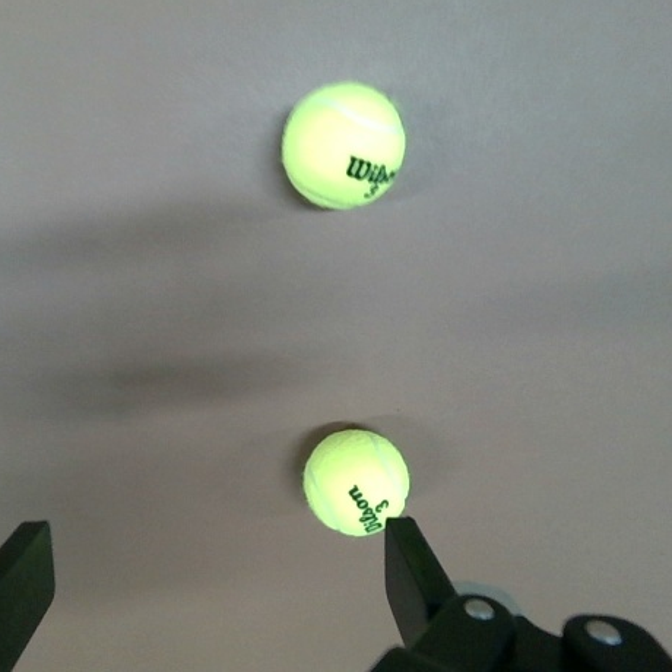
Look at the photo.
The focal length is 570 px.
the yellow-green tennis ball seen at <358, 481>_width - 6.7 cm.
